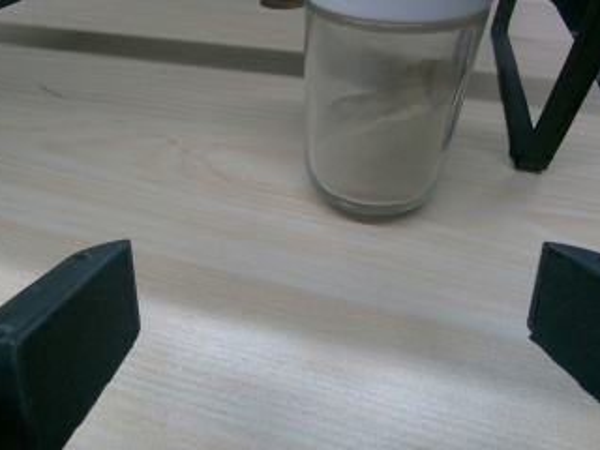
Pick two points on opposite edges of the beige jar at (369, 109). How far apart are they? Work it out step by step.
Real size ≈ 8.2 cm
Edges: (306, 109), (460, 109)
Size in pixels = 460 - 306 = 154 px
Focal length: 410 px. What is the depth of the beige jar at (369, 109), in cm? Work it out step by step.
Distance from the camera = focal length × real size / size in pixels = 410 × 8.2 / 154 = 21.8 cm
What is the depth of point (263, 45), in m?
0.431
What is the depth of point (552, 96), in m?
0.254
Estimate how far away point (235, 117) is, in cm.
33.1
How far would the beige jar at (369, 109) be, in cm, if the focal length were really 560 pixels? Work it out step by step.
Distance from the camera = focal length × real size / size in pixels = 560 × 8.2 / 154 = 29.8 cm
